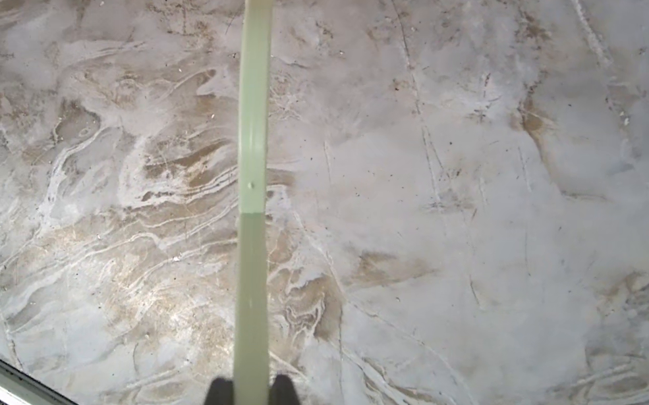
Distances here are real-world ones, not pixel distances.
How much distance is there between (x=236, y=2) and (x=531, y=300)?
292 mm

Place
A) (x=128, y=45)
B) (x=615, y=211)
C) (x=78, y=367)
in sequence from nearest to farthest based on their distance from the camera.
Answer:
(x=128, y=45) < (x=78, y=367) < (x=615, y=211)

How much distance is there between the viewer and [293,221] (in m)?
0.331

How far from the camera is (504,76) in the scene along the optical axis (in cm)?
33.4

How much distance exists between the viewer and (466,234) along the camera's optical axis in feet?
1.131

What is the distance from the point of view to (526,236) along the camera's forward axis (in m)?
0.349

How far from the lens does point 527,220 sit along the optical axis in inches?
13.70

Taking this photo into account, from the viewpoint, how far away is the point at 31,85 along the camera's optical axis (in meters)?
0.298

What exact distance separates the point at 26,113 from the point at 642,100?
445mm

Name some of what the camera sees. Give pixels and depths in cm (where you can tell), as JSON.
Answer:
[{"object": "matching green brush", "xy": [255, 139]}, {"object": "table", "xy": [519, 166], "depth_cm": 34.3}]

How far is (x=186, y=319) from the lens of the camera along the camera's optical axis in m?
0.332

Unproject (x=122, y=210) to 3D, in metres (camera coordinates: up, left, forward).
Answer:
(-0.006, 0.154, 0.317)

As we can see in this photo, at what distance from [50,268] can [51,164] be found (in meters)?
0.075

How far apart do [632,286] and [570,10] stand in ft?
0.612

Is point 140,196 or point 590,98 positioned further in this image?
point 590,98

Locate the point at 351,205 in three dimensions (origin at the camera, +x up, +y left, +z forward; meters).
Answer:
(-0.001, -0.016, 0.334)

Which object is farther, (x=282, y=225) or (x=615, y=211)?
(x=615, y=211)

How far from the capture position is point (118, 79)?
30.4 centimetres
